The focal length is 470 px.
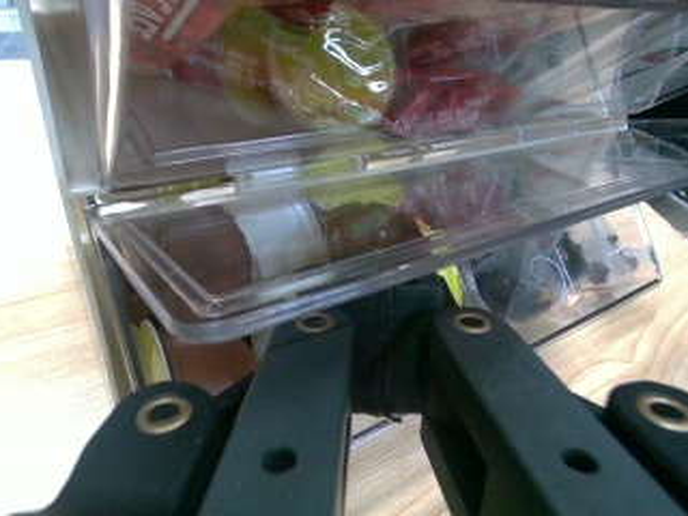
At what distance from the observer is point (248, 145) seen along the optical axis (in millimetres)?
138

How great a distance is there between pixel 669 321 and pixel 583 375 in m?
0.113

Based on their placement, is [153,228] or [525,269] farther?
[525,269]

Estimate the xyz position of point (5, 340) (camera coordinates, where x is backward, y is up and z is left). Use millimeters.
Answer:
(-208, -38, 154)

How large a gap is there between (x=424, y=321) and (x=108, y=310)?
0.331 feet

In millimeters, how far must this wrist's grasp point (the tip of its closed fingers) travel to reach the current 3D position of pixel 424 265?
22

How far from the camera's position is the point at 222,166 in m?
0.131

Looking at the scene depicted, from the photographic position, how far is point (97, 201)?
0.111 meters

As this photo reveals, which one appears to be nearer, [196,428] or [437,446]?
[196,428]

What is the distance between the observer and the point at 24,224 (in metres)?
0.245

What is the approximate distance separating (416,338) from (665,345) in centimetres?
33.2

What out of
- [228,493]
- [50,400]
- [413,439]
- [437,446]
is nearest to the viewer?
[228,493]

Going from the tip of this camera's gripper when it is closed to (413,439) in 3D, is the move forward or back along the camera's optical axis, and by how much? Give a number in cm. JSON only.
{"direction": "forward", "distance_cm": 12.5}

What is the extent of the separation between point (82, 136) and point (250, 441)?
0.102 m

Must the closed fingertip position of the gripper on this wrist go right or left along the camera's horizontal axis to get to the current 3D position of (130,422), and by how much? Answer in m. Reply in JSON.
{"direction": "left", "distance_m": 0.035}

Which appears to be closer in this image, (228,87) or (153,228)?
(153,228)

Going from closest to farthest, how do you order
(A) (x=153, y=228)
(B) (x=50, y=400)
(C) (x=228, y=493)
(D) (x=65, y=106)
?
(C) (x=228, y=493) < (A) (x=153, y=228) < (D) (x=65, y=106) < (B) (x=50, y=400)

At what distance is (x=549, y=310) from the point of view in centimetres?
22.9

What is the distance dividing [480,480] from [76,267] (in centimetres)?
23.5

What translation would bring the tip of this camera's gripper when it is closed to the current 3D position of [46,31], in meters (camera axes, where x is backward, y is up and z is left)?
(-0.029, 0.072, 0.099)

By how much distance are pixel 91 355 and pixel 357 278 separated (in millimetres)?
181

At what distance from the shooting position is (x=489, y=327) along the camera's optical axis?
78mm

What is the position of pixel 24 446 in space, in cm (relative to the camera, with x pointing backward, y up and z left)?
(-18.6, -7.7, 13.0)

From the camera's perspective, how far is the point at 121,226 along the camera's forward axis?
103 millimetres

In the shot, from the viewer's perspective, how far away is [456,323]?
7.9cm

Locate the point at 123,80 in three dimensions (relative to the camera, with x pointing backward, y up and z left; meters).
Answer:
(-0.072, 0.028, 0.034)

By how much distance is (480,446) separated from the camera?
61mm
